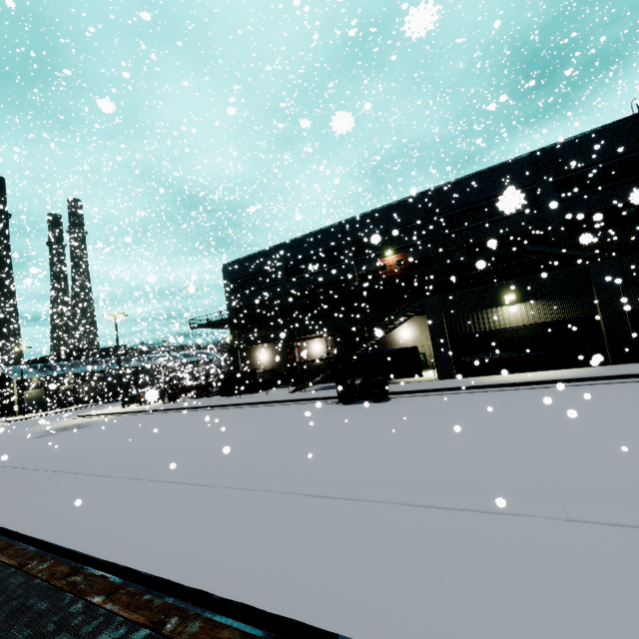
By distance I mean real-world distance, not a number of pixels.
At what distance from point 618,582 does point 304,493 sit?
14.7 ft

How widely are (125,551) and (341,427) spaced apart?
316 inches

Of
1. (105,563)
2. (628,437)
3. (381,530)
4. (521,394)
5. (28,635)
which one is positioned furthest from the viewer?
(521,394)

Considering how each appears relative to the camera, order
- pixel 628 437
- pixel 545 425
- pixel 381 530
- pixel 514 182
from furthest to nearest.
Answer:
pixel 514 182, pixel 545 425, pixel 628 437, pixel 381 530

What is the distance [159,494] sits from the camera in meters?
7.32

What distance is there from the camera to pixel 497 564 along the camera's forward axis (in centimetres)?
359

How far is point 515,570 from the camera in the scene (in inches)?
136

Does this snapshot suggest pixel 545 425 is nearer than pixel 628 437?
No

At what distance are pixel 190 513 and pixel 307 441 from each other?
5.22 metres

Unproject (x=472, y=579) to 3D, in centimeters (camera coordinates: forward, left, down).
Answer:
(343, -165, 279)

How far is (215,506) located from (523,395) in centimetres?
1210

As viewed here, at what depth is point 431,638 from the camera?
284 cm

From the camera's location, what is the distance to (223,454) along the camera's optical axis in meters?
10.9

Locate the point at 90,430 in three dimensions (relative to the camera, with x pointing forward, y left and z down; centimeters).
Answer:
(2189, 1570, 763)

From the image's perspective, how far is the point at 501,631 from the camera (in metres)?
2.80

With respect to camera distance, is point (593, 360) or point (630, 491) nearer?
point (630, 491)

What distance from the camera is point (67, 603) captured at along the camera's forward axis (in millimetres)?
2346

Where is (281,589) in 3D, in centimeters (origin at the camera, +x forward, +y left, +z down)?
(371, 45, 314)

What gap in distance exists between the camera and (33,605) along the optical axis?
93.7 inches

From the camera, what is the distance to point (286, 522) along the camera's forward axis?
17.1 feet

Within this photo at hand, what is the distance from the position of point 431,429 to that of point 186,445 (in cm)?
960

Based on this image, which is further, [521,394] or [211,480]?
[521,394]

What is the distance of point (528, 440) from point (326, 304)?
2491 centimetres
